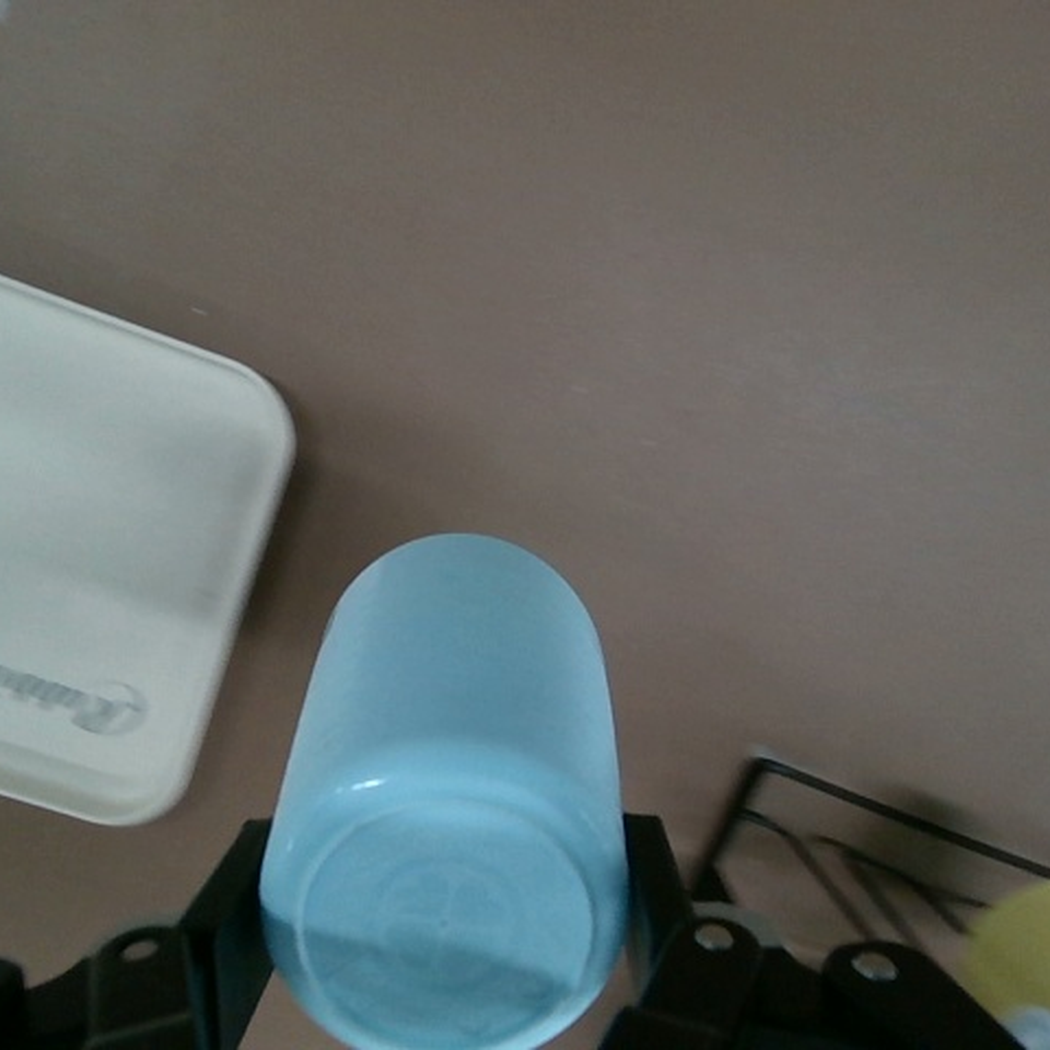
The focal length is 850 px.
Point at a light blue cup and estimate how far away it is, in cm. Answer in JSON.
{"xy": [445, 865], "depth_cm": 12.4}
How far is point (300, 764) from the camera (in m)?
0.137
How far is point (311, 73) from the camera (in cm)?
33.7
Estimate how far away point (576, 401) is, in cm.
36.8
